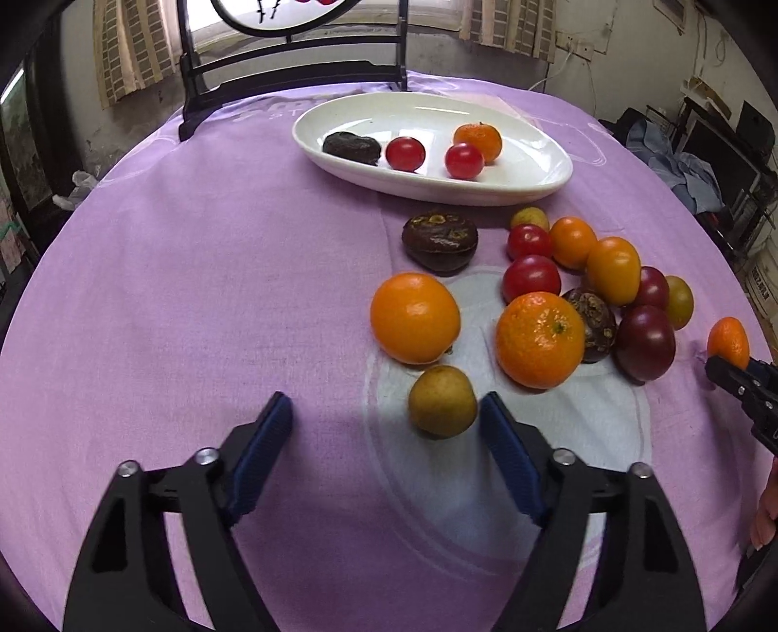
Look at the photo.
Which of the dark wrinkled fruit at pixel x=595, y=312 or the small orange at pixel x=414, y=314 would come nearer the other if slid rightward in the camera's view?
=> The small orange
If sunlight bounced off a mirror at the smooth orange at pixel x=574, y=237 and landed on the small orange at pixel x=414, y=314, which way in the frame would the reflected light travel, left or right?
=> Left
